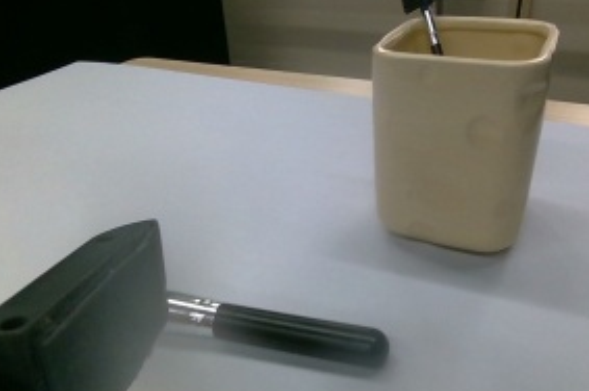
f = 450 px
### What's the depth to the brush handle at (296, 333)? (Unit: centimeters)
About 19.9cm

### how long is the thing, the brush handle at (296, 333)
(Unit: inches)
About 3.1in

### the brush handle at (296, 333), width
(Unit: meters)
About 0.015m

